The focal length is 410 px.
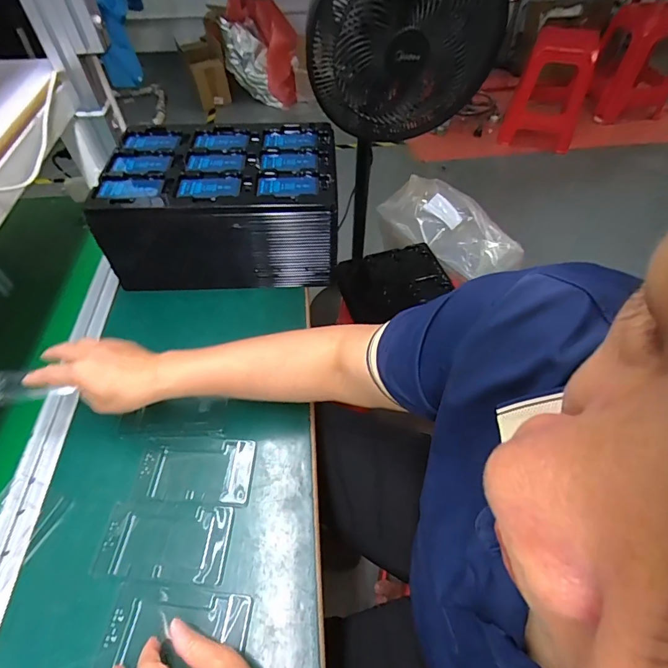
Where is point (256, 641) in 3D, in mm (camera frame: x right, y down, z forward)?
(-71, 281, 375)

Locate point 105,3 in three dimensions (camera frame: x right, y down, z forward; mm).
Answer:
(-1069, -1543, 1914)

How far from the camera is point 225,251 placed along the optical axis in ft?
1.923

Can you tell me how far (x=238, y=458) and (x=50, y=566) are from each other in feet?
0.672

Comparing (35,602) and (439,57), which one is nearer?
(35,602)

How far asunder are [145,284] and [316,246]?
270 mm

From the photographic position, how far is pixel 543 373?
0.234 m

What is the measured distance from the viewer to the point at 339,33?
674 millimetres

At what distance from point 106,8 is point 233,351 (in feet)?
7.674

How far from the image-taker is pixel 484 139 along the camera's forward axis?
217.1 centimetres

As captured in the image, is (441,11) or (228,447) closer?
(228,447)

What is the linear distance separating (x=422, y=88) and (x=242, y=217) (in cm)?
47.2

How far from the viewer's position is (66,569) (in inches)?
16.12

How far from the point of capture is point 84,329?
0.614 meters

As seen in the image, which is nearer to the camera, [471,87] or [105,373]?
[105,373]

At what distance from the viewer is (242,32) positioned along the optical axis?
7.751 ft

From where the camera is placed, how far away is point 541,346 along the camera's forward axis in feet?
0.773

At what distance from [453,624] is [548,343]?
8.58 inches

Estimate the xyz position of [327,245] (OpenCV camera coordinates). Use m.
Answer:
(-0.009, -0.128, 0.593)

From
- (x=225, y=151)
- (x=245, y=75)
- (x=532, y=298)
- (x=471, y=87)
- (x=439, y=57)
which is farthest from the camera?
(x=245, y=75)

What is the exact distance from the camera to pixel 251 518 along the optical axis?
1.448 ft

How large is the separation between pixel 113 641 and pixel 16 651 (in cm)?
8.8

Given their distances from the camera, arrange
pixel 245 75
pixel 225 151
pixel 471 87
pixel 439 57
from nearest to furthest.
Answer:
pixel 225 151, pixel 439 57, pixel 471 87, pixel 245 75
